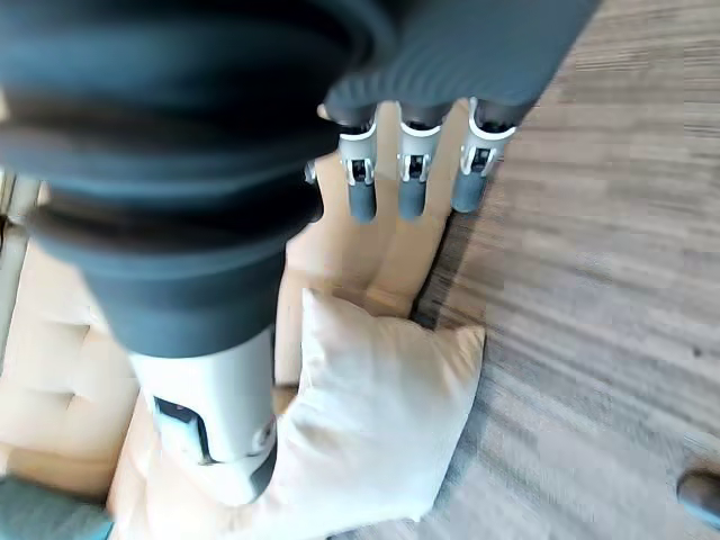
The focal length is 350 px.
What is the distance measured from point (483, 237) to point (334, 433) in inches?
18.71

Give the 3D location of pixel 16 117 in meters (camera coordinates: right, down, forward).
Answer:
(-0.040, -0.021, 0.043)

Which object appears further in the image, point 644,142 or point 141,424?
point 141,424

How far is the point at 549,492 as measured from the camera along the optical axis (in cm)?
56.5

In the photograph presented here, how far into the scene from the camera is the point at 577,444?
0.549m

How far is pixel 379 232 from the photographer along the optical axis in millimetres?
590

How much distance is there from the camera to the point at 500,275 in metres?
0.676

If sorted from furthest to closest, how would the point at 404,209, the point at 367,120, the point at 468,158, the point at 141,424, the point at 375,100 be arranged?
the point at 141,424, the point at 404,209, the point at 468,158, the point at 367,120, the point at 375,100

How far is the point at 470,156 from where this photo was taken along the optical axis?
14.0 centimetres

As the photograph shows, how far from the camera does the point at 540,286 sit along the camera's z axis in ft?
2.048

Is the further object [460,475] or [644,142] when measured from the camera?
[460,475]

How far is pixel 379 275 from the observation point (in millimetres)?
631

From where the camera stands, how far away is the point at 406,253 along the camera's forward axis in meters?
0.665

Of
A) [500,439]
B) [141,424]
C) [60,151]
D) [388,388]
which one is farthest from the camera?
[141,424]

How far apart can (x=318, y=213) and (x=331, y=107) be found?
0.077ft

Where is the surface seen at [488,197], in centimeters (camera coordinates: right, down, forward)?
(29.3, -18.1, 71.7)

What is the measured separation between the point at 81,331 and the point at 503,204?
1037 millimetres

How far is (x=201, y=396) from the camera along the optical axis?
0.257 ft

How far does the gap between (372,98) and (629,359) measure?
0.627 meters

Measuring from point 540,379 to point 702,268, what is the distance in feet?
0.884

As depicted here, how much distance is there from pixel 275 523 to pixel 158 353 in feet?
1.757

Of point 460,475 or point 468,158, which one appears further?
point 460,475

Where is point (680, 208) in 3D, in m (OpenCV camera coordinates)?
(0.483, -0.112, 0.506)
